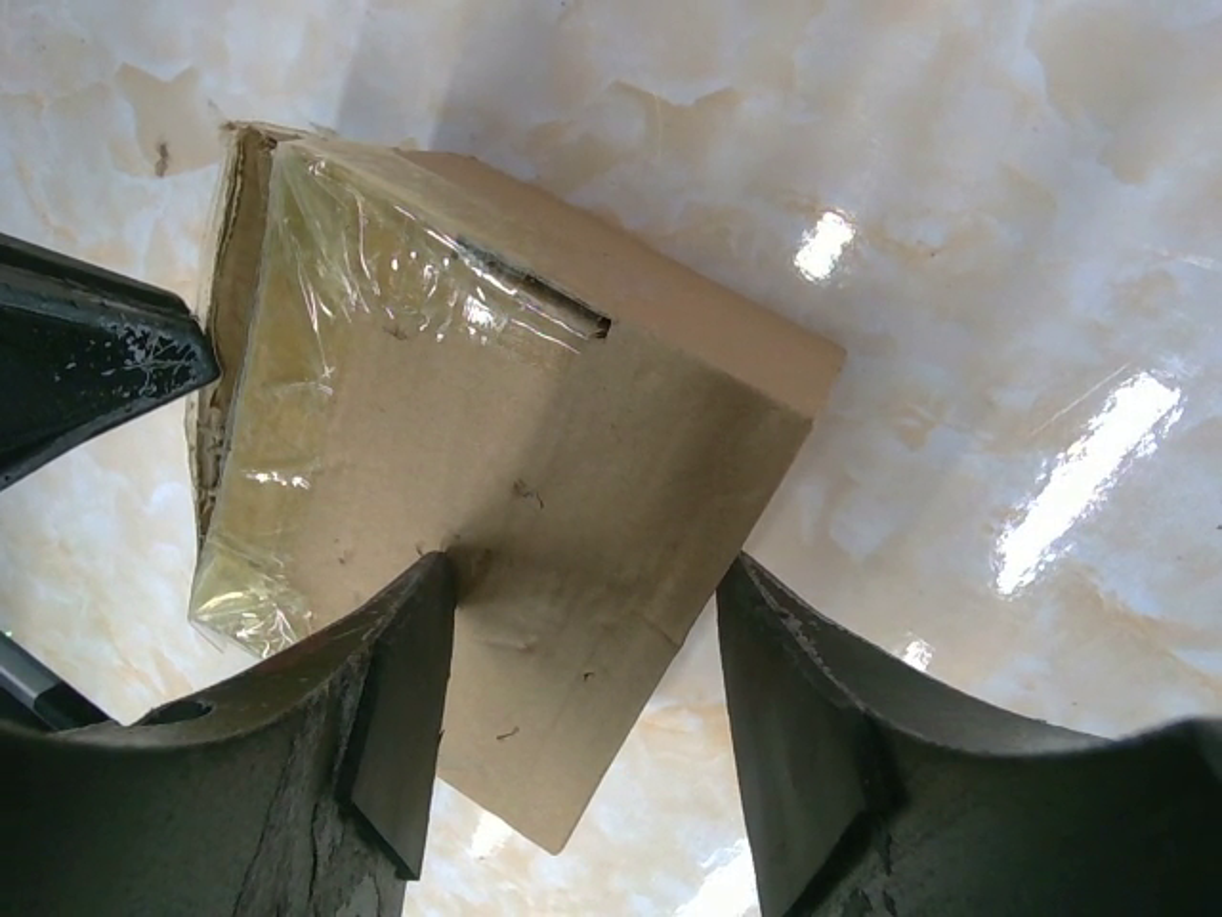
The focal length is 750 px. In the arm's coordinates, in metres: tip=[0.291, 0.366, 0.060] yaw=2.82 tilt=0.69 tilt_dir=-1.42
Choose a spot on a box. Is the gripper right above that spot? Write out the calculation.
Box: at (472, 373)
Where the gripper would land: (592, 566)
Offset right in the picture ~ -0.017 m
Offset up in the picture ~ 0.040 m
Picture right, in the arm's axes = (cos(yaw), sin(yaw)) = (cos(2.82), sin(2.82)) = (-0.949, 0.316)
Picture up, in the arm's axes = (-sin(yaw), cos(yaw)) = (-0.316, -0.949)
Move = offset right * picture right + offset up * picture up = -0.017 * (-0.949, 0.316) + 0.040 * (-0.316, -0.949) = (0.003, -0.043) m
Goal = tip + move = (0.291, 0.366) + (0.003, -0.043) = (0.294, 0.323) m
Distance to move = sqrt(0.003**2 + (-0.043)**2) = 0.043 m
Lined up (within 0.02 m)? 0.043 >= 0.02, so no
